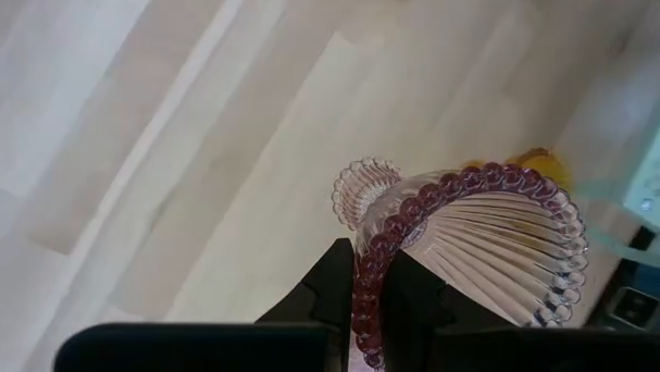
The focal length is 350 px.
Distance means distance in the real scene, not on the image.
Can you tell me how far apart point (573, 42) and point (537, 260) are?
0.411 metres

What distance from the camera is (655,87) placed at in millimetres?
445

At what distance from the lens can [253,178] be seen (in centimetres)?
32.5

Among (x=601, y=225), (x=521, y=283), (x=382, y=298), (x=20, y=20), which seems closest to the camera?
(x=382, y=298)

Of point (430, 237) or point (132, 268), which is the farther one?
point (132, 268)

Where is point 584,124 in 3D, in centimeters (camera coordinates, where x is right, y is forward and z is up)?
(30.5, 42.2, 7.4)

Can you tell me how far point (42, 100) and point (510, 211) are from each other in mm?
335

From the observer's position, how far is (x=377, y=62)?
0.345m

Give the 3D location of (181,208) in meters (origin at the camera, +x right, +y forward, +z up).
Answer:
(-0.132, 0.310, -0.020)

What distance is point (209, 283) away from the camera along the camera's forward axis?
1.060 ft

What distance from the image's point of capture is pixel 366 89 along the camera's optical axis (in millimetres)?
345

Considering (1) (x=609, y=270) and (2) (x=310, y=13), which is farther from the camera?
(1) (x=609, y=270)

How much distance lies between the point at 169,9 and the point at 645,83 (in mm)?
547

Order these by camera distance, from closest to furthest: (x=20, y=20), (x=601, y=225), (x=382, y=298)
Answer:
(x=382, y=298)
(x=20, y=20)
(x=601, y=225)

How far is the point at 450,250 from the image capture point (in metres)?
0.119

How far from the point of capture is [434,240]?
0.120 meters

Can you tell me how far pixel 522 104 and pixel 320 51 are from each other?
23.6 centimetres

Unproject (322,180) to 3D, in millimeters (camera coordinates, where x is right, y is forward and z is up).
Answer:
(-8, 342, 6)

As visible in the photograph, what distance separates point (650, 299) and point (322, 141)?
17.39 inches

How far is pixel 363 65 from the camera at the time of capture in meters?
0.341

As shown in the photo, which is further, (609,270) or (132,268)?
(609,270)

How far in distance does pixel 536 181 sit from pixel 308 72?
0.266m

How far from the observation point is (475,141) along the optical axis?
1.259 feet
